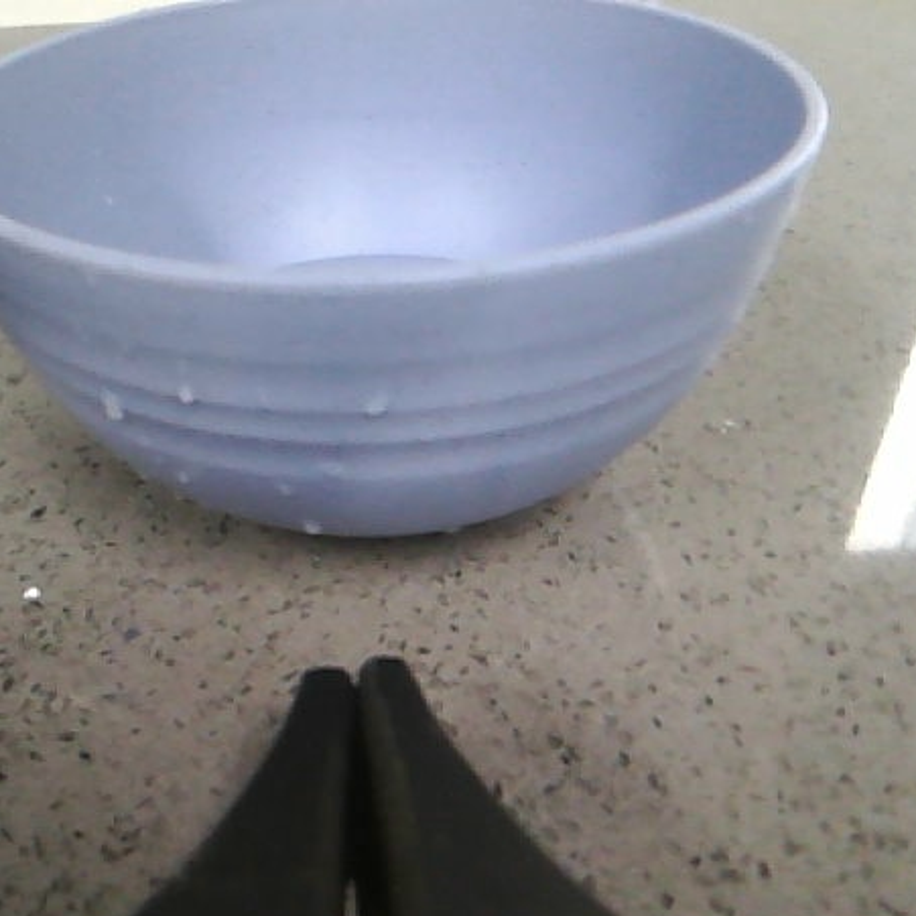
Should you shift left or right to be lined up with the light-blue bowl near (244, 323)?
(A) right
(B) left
B
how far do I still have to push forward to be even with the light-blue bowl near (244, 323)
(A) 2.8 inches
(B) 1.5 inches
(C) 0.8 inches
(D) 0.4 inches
C
